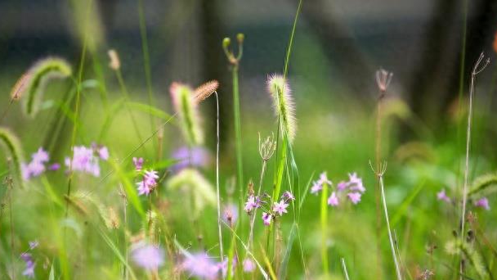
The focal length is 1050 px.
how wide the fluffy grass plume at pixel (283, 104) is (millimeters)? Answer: 19 millimetres
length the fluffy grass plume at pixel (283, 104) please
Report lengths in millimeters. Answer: 60 millimetres
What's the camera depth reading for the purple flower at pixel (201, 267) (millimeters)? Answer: 900 millimetres
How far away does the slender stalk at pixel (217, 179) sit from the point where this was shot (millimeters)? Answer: 899 millimetres
